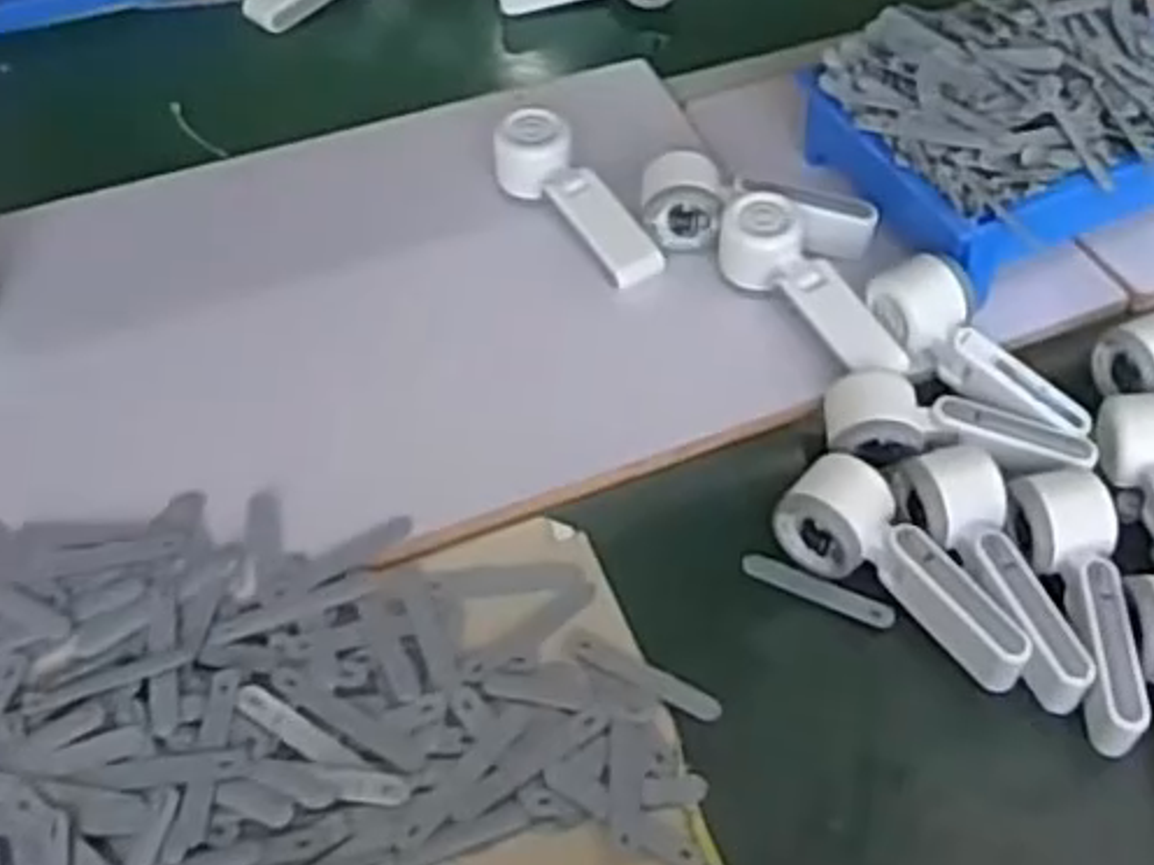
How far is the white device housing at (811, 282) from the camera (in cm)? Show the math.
Opposite edges: (719, 220), (911, 366)
Actual span ≈ 16.4 cm
Span in pixels = √((911 − 719)² + (366 − 220)²) = 241 px
Focal length ≈ 1300 px
Distance from the camera = focal length × actual span ÷ span in pixels = 1300 × 16.4 ÷ 241 = 88.5 cm
